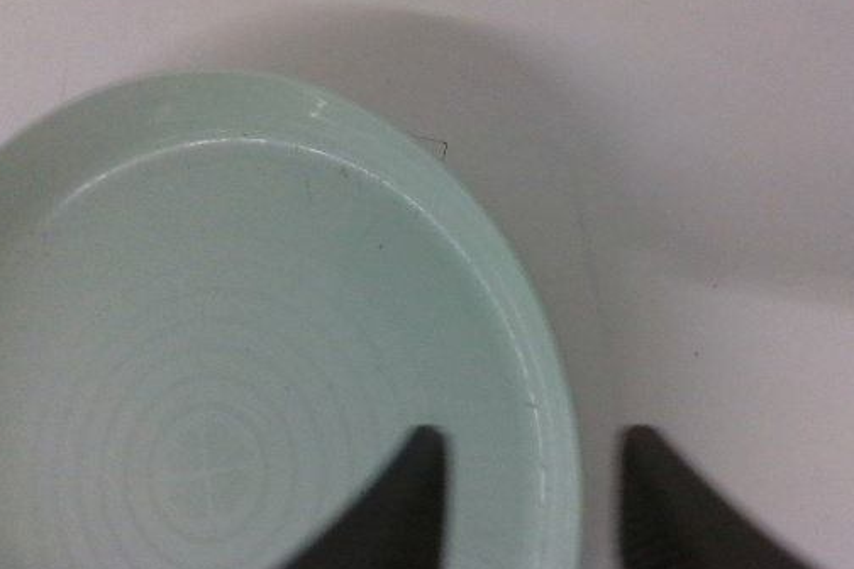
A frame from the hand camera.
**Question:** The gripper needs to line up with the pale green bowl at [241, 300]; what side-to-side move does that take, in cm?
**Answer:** Left 7 centimetres.

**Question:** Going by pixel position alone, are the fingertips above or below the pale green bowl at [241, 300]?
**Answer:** Below.

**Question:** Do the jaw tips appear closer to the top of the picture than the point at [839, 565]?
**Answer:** Yes.

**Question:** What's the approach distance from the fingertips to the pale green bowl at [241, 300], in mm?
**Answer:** 73 millimetres.

